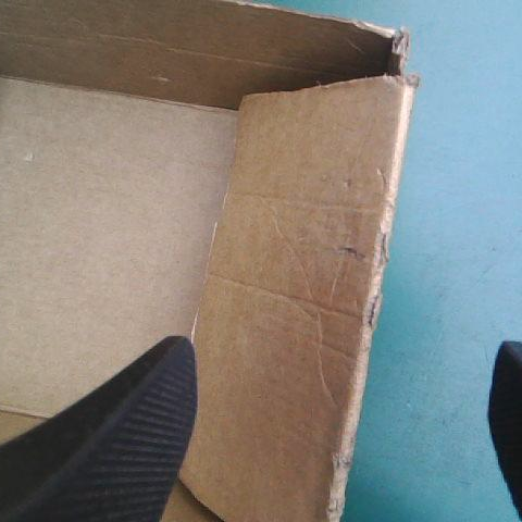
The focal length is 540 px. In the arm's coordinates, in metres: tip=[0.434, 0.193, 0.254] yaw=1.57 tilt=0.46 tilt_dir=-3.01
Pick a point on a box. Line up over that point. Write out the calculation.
Box: at (198, 152)
Going straight down, the gripper lands at: (359, 324)
Error right in the image: about -0.087 m
Error up in the image: about 0.089 m
Image right, in the arm's axes = (cos(yaw), sin(yaw)) = (cos(1.57), sin(1.57)) = (0.001, 1.000)
Image up, in the arm's axes = (-sin(yaw), cos(yaw)) = (-1.000, 0.001)
Move = error right * image right + error up * image up = -0.087 * (0.001, 1.000) + 0.089 * (-1.000, 0.001) = (-0.089, -0.087) m
Goal = tip + move = (0.434, 0.193) + (-0.089, -0.087) = (0.345, 0.106) m
Length of the move = sqrt((-0.089)^2 + (-0.087)^2) = 0.124 m
Lined up to begin with (within 0.02 m)? 0.124 >= 0.02, so no
